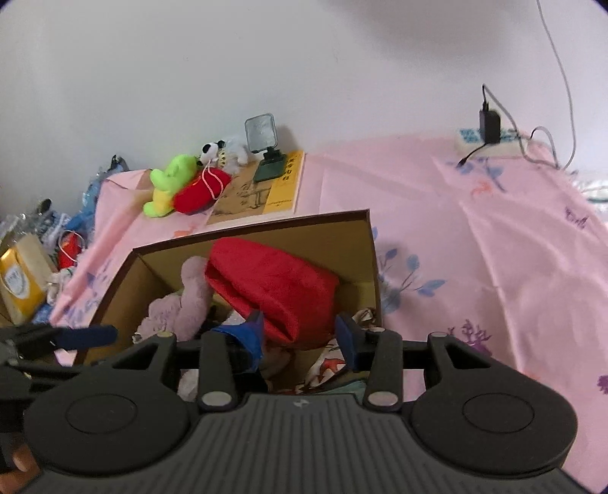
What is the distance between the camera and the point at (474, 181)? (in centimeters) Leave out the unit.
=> 43
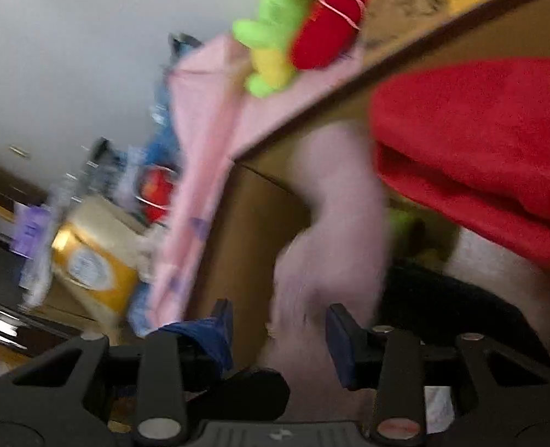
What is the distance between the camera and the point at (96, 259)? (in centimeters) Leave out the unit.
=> 75
